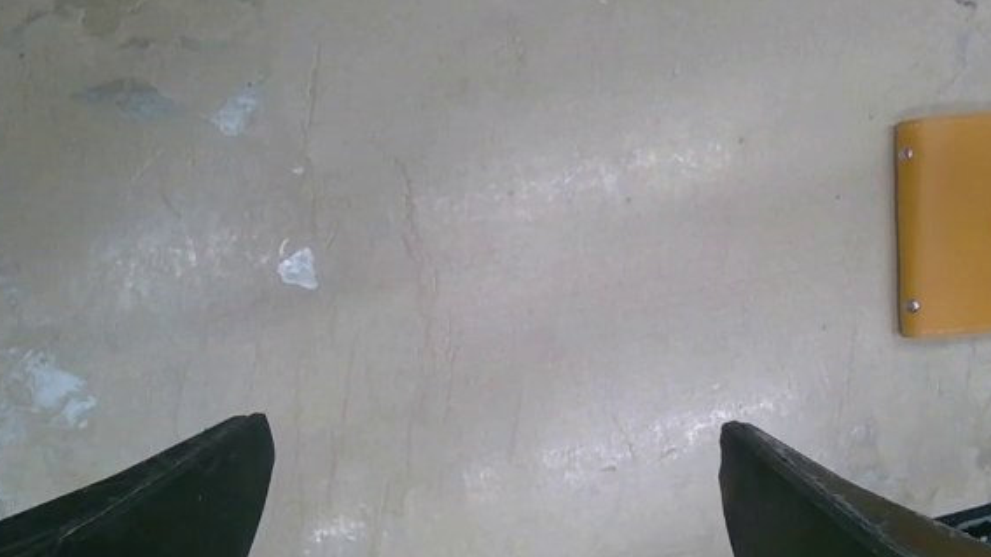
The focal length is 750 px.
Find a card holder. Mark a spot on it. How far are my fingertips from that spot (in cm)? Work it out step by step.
Where the fingertips would meet: pixel (492, 435), depth ≈ 14.8 cm
Card holder: pixel (979, 222), depth ≈ 35.7 cm
Ahead = object depth - fingertip depth = 35.7 - 14.8 = 20.9 cm
Right of the fingertips ≈ 22.2 cm
Down from the fingertips ≈ -6.7 cm
Distance = √(ahead² + right² + down²) = √(20.9² + 22.2² + (-6.7)²) = 31.2 cm
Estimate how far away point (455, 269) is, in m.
0.331
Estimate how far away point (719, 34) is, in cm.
34.5
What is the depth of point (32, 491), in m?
0.307
